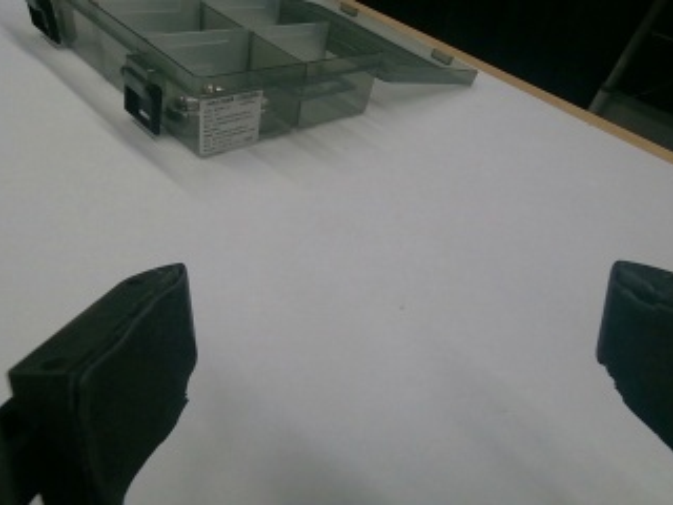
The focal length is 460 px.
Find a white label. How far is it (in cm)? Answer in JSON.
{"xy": [228, 112], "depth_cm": 21.9}
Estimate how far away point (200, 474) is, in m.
0.12
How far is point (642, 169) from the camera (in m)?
0.35
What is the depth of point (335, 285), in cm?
18.3
